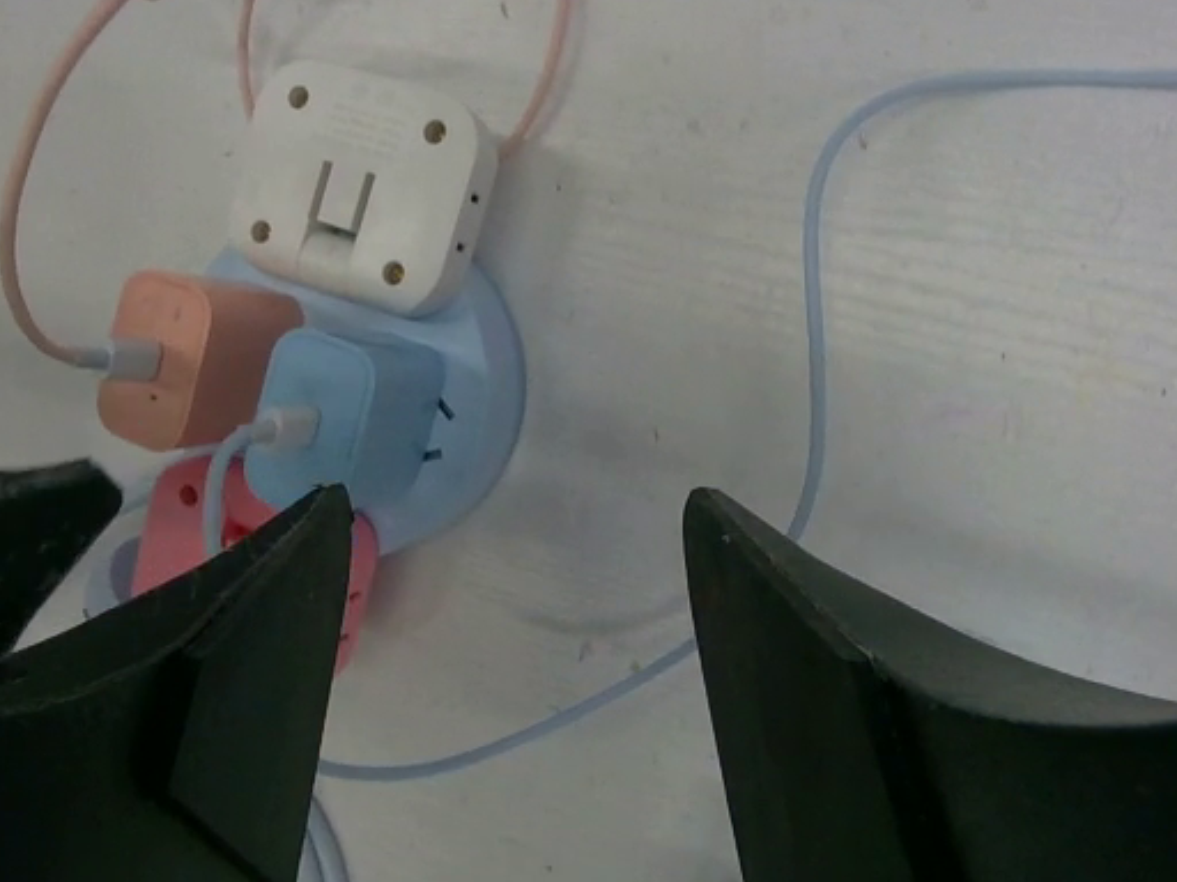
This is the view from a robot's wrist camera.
For someone opposite the camera, to bring the white adapter closer to the pink charger, should I say move it to your right or left?
right
Starting at the pink charger in the picture, which direction, right or left, leads horizontally to the blue plug?
right
With scissors working down from the picture's top, which of the white adapter or the pink charger do they reach first?
the white adapter
